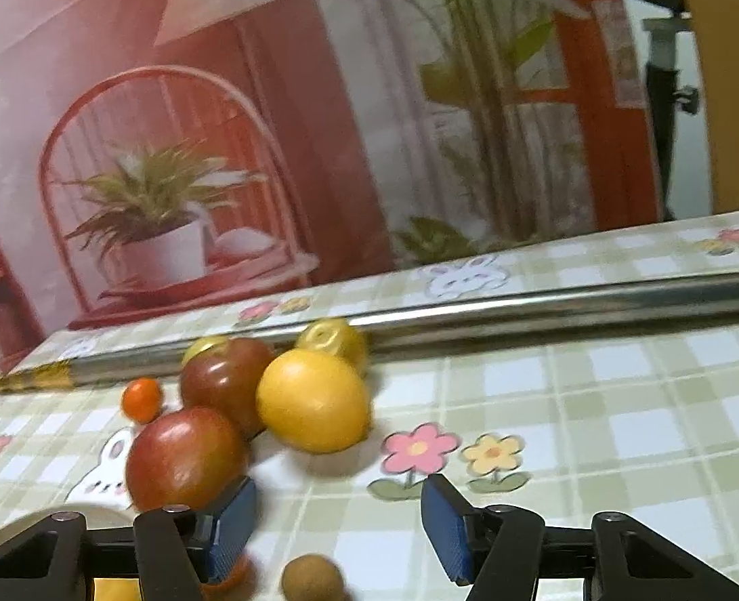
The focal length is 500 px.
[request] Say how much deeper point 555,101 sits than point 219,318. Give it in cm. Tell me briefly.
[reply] 7.9 cm, approximately.
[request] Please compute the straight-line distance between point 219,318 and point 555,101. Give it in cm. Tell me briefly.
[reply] Looks like 48.7 cm.
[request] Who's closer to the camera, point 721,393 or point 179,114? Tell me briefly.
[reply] Point 721,393 is in front.
